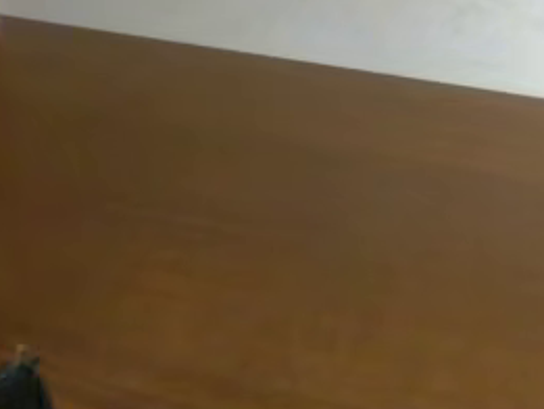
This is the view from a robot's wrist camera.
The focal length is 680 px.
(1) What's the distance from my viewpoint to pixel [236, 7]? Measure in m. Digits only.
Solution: 0.646
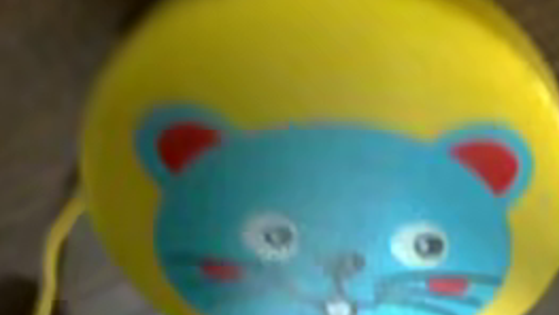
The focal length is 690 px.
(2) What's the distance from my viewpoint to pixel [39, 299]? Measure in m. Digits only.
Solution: 0.104
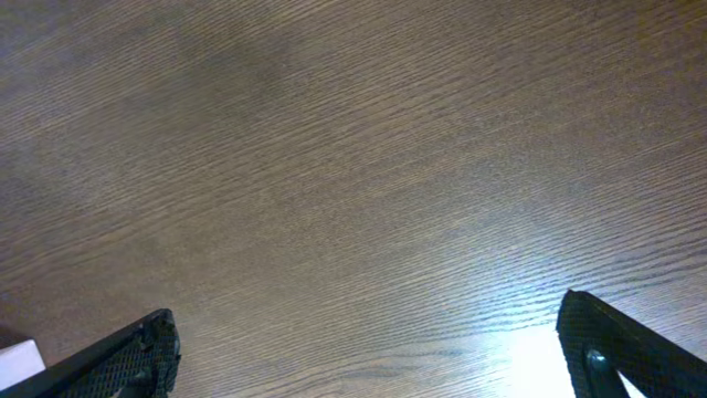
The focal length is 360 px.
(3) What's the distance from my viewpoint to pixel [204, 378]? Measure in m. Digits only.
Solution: 0.286
